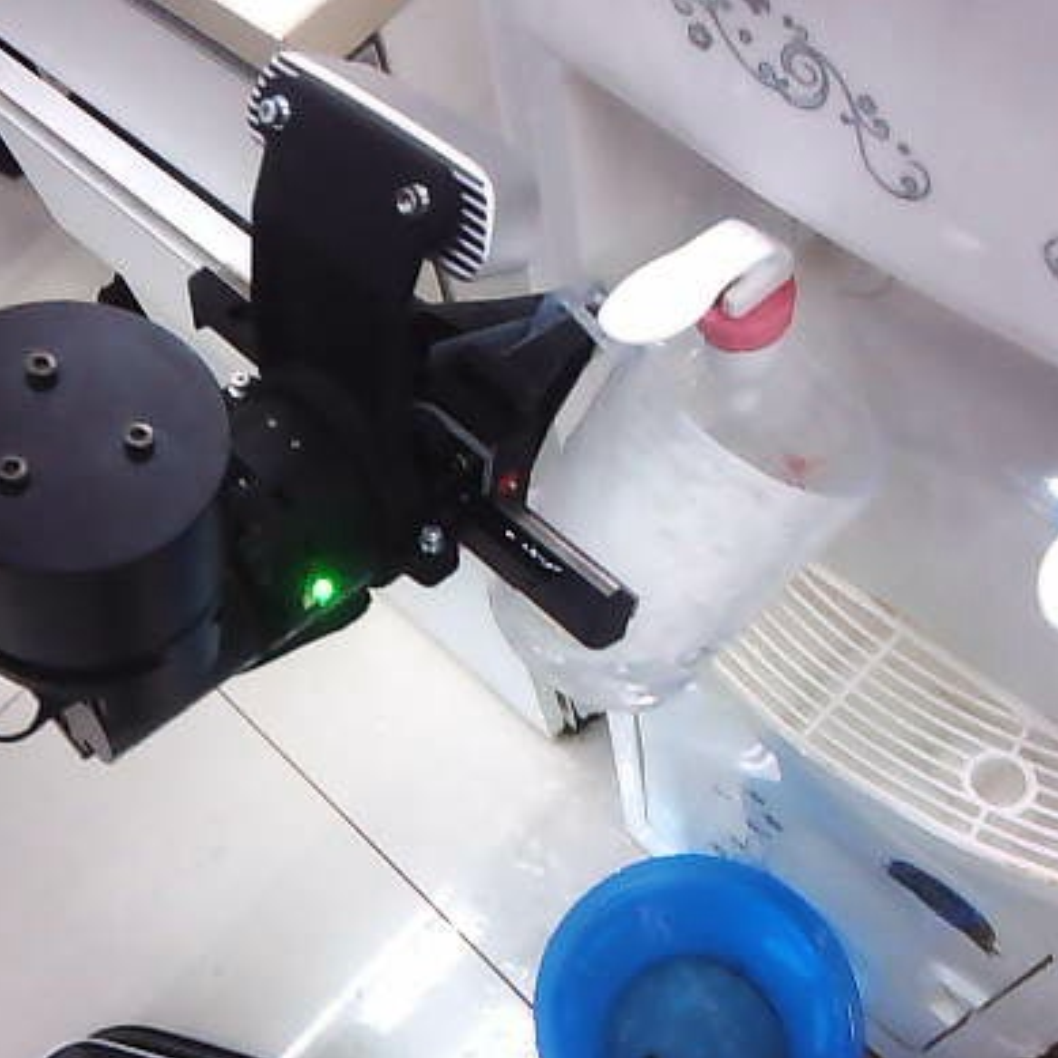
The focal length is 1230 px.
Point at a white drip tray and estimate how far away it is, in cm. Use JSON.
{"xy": [904, 735], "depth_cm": 45.2}
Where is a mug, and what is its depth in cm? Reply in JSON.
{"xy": [700, 499], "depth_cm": 31.5}
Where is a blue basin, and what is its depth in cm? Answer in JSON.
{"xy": [700, 1018], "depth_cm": 91.2}
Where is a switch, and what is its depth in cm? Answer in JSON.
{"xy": [700, 278], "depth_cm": 28.3}
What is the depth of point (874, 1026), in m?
0.883
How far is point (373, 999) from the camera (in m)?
1.062
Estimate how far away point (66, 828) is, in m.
1.191
